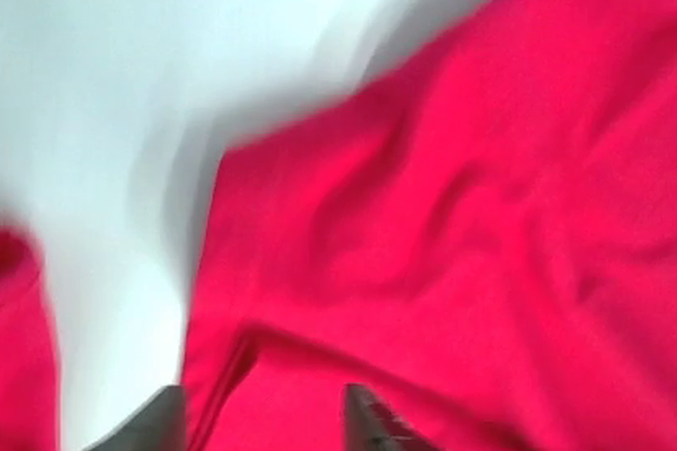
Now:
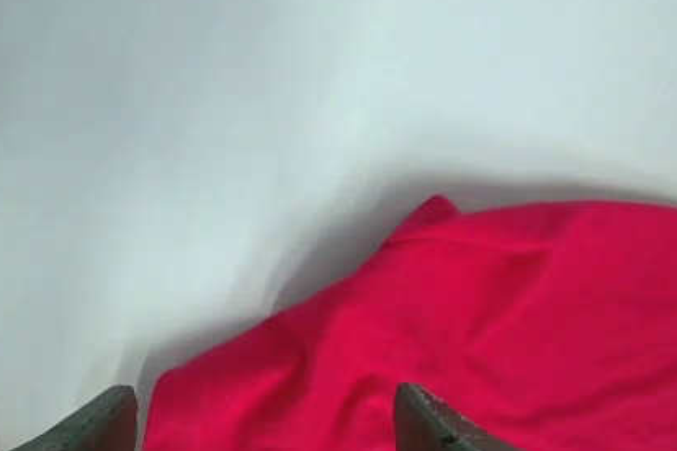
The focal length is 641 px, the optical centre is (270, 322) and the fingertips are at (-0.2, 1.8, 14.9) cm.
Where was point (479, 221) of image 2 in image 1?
out of view
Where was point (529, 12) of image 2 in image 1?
out of view
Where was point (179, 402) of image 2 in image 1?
[249, 176]
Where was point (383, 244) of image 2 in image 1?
out of view
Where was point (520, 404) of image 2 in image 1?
[643, 230]
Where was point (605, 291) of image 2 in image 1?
out of view
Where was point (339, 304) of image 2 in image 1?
[448, 60]
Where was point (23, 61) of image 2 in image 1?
out of view
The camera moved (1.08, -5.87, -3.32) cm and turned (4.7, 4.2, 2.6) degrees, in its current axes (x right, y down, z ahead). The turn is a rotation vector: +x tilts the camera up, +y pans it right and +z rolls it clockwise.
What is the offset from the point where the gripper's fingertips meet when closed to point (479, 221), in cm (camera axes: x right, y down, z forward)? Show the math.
Same point in image 1: out of view, so can't triangulate
Depth ≈ 23.3 cm
Right of the camera = (x - centre x) · depth / focal length = (479 - 270) · 23.3 / 641 = 7.6 cm
Down from the camera = (y - centre y) · depth / focal length = (221 - 322) · 23.3 / 641 = -3.7 cm
Offset = (right, down, depth) - fingertips = (7.6, -3.7, 23.3) - (-0.2, 1.8, 14.9) = (7.8, -5.5, 8.4) cm
Between the fingers? no
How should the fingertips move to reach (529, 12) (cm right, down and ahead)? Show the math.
Same point in image 1: out of view, so can't triangulate
Depth ≈ 22.0 cm
Right of the camera ≈ 9.0 cm
Down from the camera ≈ -10.8 cm
Offset = (right, down, depth) - fingertips = (9.0, -10.8, 22.0) - (-0.2, 1.8, 14.9) = (9.2, -12.6, 7.1) cm
Between the fingers? no
